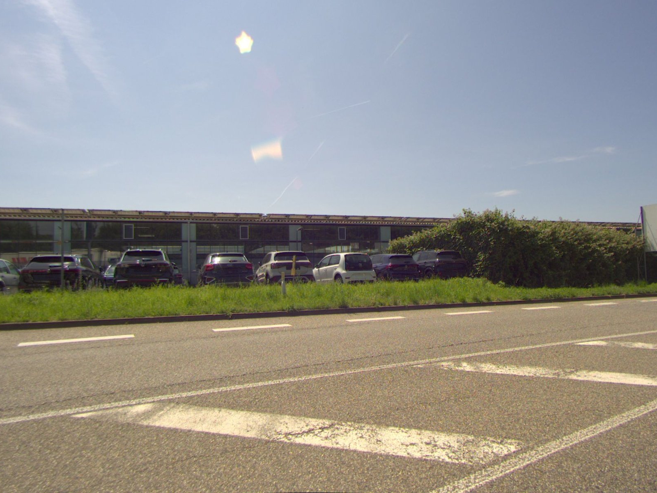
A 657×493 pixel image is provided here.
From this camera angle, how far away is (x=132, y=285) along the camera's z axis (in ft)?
35.1

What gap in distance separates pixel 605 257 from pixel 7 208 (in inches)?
1292

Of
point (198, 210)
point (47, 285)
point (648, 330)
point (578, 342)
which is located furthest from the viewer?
point (198, 210)

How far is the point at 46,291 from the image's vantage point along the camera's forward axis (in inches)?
370

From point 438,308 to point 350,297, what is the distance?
2286 mm

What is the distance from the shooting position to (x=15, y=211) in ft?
78.7

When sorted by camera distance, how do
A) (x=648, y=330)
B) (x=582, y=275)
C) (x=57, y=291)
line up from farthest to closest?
1. (x=582, y=275)
2. (x=57, y=291)
3. (x=648, y=330)

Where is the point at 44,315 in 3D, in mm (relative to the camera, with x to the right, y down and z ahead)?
(-5475, 1283, 7636)

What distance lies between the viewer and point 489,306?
11.3m

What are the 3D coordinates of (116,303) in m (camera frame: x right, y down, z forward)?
(-4.66, 1.21, 8.72)

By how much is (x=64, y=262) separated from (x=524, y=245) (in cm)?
1745

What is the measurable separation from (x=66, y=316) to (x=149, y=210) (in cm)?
2196

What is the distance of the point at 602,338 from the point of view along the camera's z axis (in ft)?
23.3

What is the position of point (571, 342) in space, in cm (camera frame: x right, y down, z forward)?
(402, 152, 682)

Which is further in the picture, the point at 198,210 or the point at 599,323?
the point at 198,210

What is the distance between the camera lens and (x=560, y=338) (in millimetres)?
6972

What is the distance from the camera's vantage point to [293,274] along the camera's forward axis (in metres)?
12.9

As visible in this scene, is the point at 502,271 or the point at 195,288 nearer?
the point at 195,288

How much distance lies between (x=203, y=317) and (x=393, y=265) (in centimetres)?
993

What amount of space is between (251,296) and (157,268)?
4.43 metres

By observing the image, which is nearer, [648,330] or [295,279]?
[648,330]

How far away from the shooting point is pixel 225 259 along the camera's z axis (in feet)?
44.5

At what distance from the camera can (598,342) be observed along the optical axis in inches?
268
